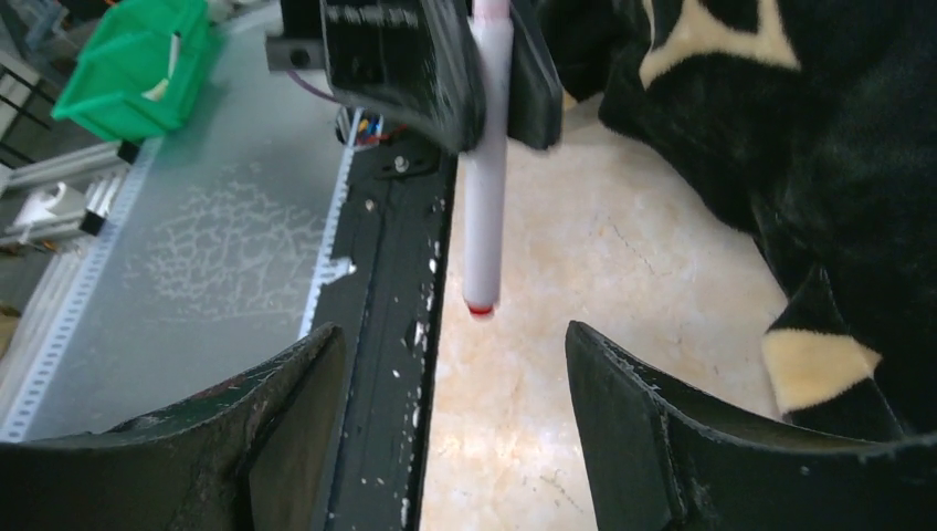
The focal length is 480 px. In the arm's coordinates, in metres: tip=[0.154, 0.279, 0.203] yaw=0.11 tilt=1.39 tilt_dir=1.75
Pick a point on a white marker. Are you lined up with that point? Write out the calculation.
White marker: pixel (493, 28)
Going straight down, the gripper lands at: (563, 438)
Error right in the picture ≈ 0.036 m (measured in the arm's xy plane; from this camera angle, the point appears left of the landing spot)
Error up in the picture ≈ 0.029 m
Picture right, in the arm's axes = (cos(yaw), sin(yaw)) = (cos(0.11), sin(0.11)) = (0.994, 0.110)
Picture up, in the arm's axes = (-sin(yaw), cos(yaw)) = (-0.110, 0.994)
Move = error right × picture right + error up × picture up = 0.036 × (0.994, 0.110) + 0.029 × (-0.110, 0.994) = (0.033, 0.033) m
Goal = tip + move = (0.154, 0.279) + (0.033, 0.033) = (0.187, 0.312) m
Length of the move = √(0.033² + 0.033²) = 0.047 m
Lined up (within 0.02 m)? 0.047 ≥ 0.02, so no
